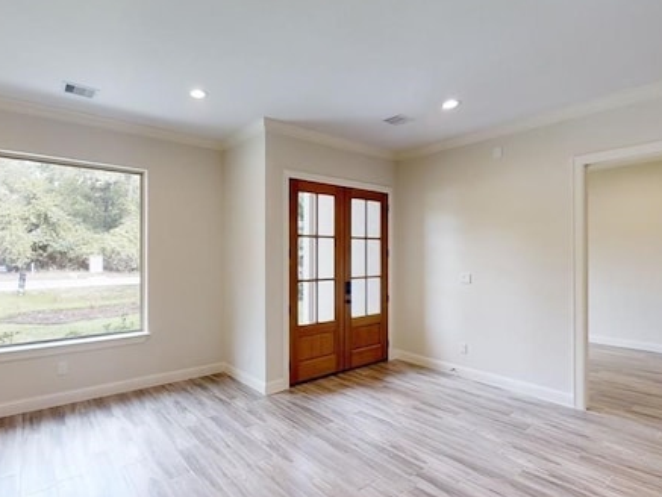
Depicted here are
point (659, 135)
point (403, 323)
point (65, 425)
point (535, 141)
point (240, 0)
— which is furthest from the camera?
point (403, 323)

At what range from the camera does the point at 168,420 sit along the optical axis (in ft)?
10.3

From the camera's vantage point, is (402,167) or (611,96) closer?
(611,96)

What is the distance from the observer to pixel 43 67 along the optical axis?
8.44 feet

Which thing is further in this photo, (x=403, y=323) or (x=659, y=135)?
(x=403, y=323)

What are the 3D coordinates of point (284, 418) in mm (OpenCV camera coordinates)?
(-434, 1503, 3362)

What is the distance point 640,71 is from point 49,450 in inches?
206

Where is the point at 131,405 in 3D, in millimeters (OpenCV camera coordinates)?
(-1907, 1493, 3400)

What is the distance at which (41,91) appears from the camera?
9.64 ft

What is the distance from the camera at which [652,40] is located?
9.42ft

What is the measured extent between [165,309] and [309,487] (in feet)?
8.30

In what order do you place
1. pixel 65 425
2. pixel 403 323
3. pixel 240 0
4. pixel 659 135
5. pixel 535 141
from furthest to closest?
1. pixel 403 323
2. pixel 535 141
3. pixel 659 135
4. pixel 65 425
5. pixel 240 0

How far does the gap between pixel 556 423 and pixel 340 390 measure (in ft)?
6.16

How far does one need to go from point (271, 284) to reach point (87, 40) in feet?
8.59

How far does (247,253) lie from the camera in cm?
420

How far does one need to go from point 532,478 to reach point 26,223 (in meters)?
4.47

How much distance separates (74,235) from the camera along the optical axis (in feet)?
11.6

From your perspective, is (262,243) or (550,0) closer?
(550,0)

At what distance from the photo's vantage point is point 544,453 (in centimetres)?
303

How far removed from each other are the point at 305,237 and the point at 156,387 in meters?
2.31

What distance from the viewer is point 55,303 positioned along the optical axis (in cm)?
340

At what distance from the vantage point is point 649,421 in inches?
146

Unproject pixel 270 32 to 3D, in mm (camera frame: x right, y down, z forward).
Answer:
(-392, -1342, 2389)
